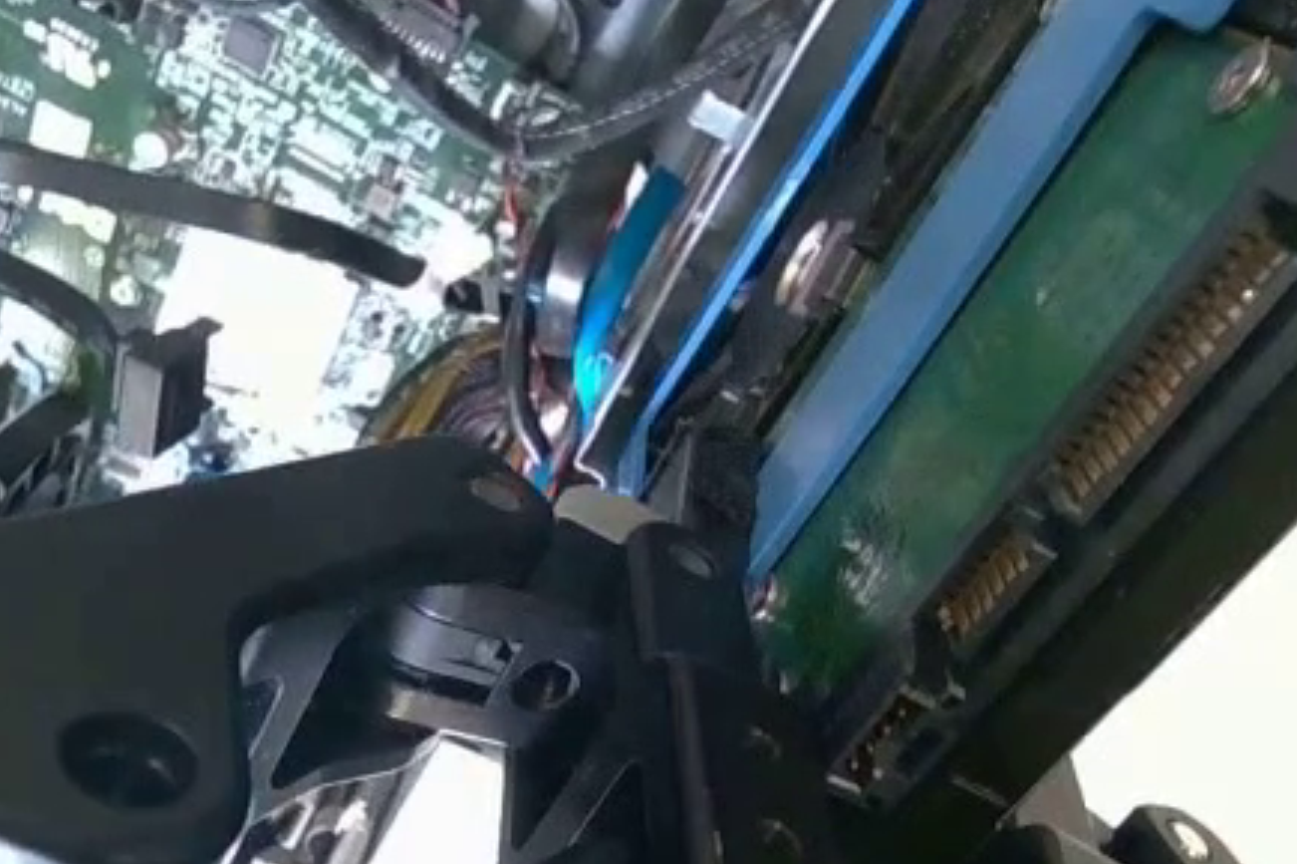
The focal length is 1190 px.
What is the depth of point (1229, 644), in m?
0.408
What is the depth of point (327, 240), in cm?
21.0
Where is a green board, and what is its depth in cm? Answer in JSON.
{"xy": [1158, 165], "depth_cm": 9.8}
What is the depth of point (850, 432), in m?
0.129
